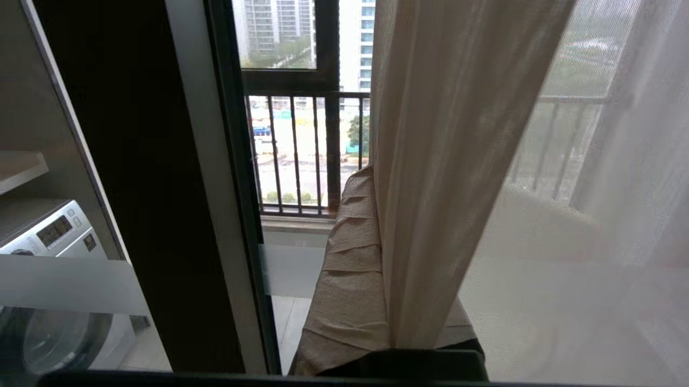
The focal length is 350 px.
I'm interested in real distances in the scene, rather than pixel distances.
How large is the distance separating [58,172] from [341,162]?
1172 millimetres

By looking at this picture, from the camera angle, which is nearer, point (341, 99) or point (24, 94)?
point (24, 94)

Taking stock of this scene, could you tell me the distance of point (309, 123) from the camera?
1731 millimetres

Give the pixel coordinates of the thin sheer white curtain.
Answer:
(430, 162)

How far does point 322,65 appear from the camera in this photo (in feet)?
5.258

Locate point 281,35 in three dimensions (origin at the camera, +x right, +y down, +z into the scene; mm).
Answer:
(-304, -737, 1572)

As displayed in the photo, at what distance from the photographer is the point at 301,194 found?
1.922 m

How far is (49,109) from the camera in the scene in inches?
46.83

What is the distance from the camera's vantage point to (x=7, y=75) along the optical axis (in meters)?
1.126

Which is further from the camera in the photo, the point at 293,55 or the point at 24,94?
the point at 293,55

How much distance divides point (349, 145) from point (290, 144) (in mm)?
302

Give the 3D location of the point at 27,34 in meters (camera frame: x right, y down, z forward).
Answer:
(-1.004, -0.514, 1.077)

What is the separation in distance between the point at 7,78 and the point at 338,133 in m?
1.230

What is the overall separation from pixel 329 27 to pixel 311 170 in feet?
2.294

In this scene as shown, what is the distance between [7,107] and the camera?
3.836ft

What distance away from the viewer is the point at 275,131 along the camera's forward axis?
69.72 inches

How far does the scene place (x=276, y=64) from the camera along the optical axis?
5.349ft
